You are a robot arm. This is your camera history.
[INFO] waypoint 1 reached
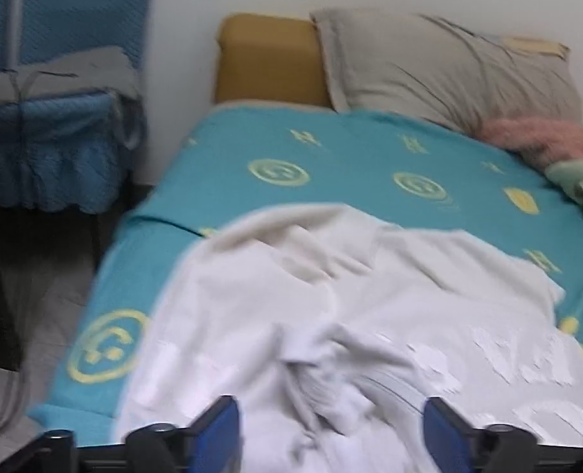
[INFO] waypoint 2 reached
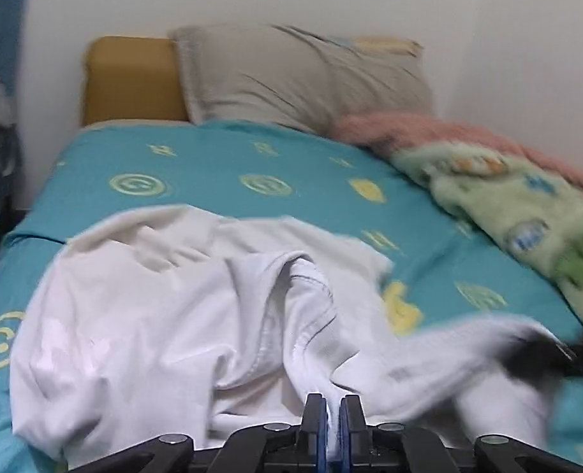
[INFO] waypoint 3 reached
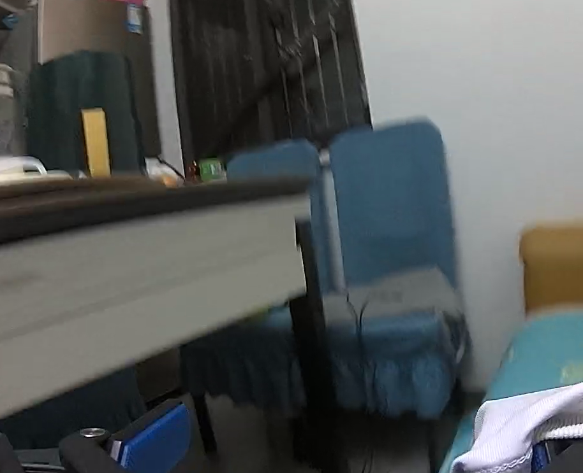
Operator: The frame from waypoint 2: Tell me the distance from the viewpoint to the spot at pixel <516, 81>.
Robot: Maybe 119.2 cm.
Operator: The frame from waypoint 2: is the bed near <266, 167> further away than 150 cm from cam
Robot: No
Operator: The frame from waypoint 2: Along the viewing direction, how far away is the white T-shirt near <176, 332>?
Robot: 25.3 cm.
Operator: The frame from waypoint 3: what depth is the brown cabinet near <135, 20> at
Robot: About 185.0 cm.
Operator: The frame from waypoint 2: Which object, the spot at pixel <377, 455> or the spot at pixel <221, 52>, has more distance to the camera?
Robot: The spot at pixel <221, 52> is the farther one.
